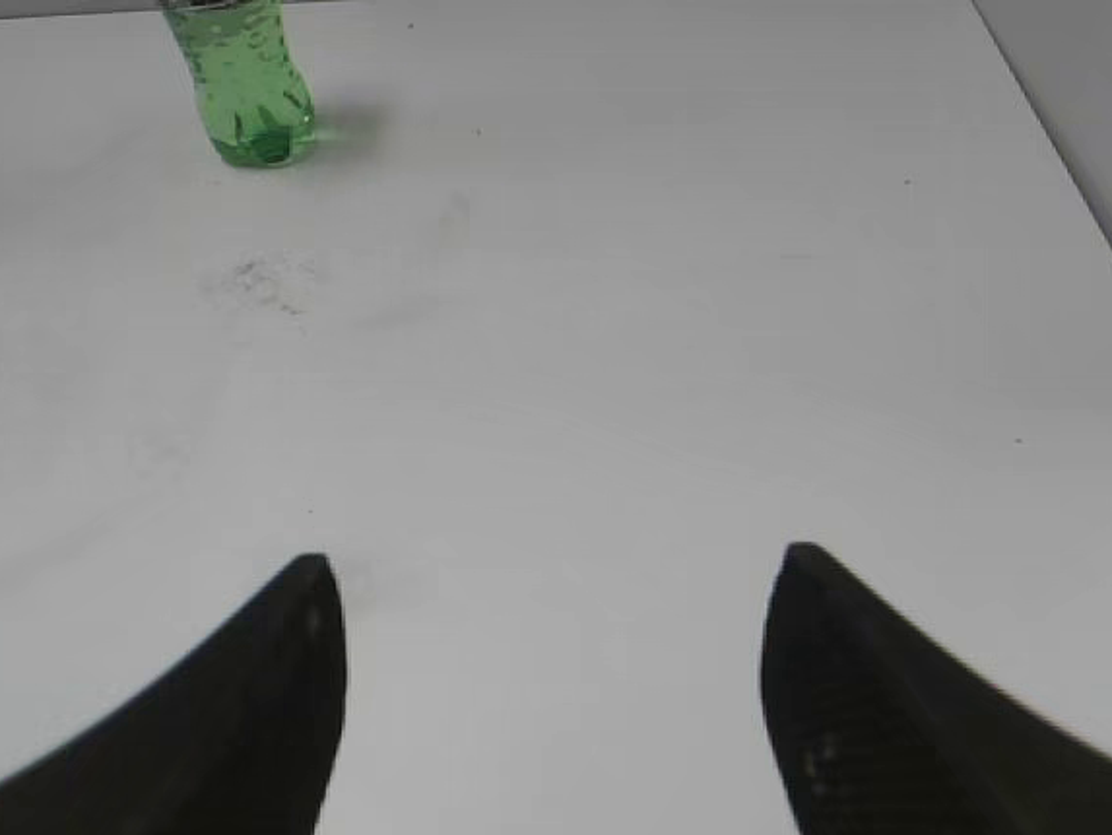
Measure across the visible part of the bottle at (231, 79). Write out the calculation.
Actual size ~ 5.1 cm
Opposite edges: (197, 90), (292, 60)
Apparent size = sqrt((292 - 197)**2 + (90 - 60)**2) = 100 px
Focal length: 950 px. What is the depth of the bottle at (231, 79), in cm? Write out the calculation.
Distance = focal length * actual size / apparent size = 950 * 5.1 / 100 = 48.5 cm
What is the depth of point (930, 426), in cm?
41.6
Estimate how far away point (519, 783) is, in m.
0.330
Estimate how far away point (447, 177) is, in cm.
52.4
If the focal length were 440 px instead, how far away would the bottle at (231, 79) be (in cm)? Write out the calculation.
Distance = focal length * actual size / apparent size = 440 * 5.1 / 100 = 22.4 cm
